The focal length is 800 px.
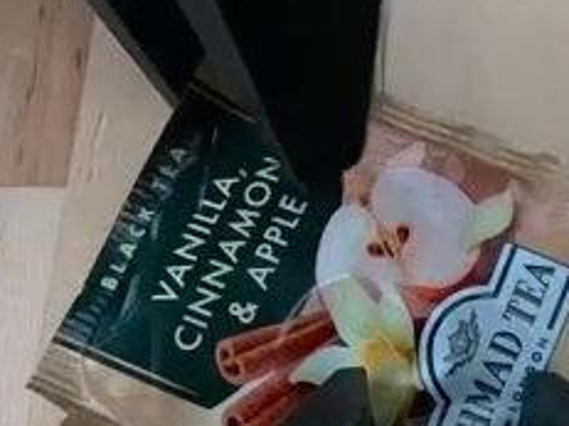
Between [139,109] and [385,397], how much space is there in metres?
0.069

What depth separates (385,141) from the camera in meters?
0.114

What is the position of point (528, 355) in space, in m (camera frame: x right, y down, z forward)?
(0.032, 0.019, 0.101)

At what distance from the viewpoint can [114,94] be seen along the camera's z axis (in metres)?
0.144

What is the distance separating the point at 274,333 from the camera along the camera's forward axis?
10.5 centimetres

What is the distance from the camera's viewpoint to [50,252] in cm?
13.3

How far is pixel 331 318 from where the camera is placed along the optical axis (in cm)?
10.5

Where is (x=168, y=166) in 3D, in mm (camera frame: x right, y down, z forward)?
(-16, -6, 116)

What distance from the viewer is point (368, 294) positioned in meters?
0.105

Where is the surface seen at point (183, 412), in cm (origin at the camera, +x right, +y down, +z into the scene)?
(-1.3, 2.6, 10.3)

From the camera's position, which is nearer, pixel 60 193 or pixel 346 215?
pixel 346 215

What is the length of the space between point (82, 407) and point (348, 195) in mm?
45

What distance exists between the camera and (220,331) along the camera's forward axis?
0.347 feet

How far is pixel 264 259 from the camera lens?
0.109 metres

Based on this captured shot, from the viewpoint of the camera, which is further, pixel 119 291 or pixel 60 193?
pixel 60 193

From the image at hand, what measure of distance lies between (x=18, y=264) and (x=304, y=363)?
5.4cm

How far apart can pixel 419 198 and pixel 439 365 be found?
23 millimetres

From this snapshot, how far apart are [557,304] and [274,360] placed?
1.51 inches

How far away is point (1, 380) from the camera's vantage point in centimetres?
12.5
